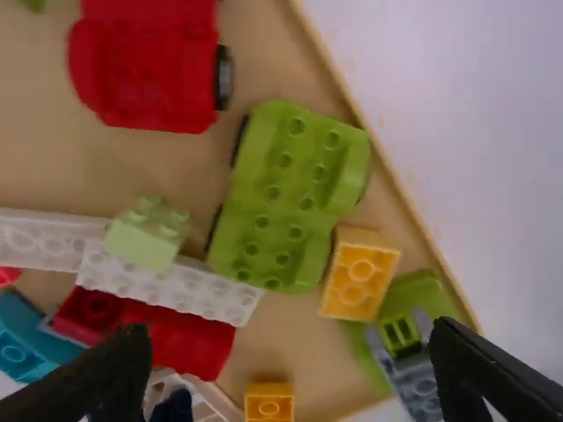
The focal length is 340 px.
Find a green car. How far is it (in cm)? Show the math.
Location: (282, 201)
Edge pixels: (263, 288), (318, 114)
Size in pixels = sqrt((318 - 263)**2 + (288 - 114)**2) = 182 px
True size ~ 9.2 cm
Distance from the camera = focal length * true size / size in pixels = 340 * 9.2 / 182 = 17.2 cm
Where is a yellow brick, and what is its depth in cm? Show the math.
Location: (359, 274)
Edge pixels: (350, 320), (371, 230)
Size in pixels = sqrt((371 - 350)**2 + (320 - 230)**2) = 92 px
True size ~ 5.1 cm
Distance from the camera = focal length * true size / size in pixels = 340 * 5.1 / 92 = 18.8 cm
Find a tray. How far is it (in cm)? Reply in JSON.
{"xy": [309, 349], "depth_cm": 23.3}
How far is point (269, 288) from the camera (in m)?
0.181
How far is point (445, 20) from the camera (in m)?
0.150
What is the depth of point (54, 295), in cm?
21.5
